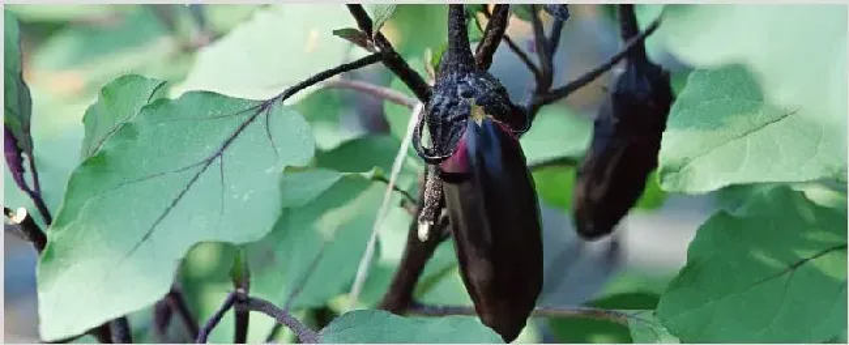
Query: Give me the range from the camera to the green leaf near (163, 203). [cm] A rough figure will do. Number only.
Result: 90
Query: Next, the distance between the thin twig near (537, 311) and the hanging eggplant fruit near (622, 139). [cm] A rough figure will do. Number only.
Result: 12
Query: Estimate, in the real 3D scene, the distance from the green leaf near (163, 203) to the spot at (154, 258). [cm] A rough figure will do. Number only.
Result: 3
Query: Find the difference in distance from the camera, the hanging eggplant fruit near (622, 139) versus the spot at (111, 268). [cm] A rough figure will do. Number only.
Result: 27
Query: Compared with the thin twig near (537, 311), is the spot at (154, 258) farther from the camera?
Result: No
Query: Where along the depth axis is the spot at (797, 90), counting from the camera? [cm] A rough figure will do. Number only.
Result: 80
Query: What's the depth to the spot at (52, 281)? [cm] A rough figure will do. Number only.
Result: 88
